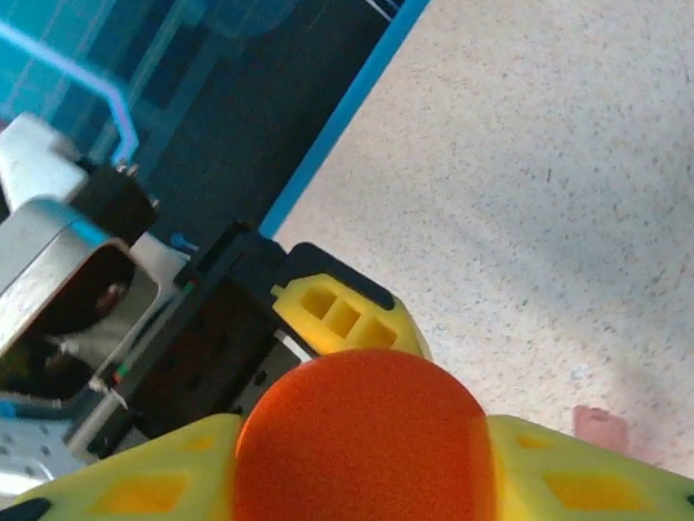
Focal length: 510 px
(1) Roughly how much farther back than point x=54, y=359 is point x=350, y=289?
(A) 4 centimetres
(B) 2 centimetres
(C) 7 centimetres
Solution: A
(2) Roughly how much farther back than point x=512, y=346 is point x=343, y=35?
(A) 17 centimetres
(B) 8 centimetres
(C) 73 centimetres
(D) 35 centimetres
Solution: D
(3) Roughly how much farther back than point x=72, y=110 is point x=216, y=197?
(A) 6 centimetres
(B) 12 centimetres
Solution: B
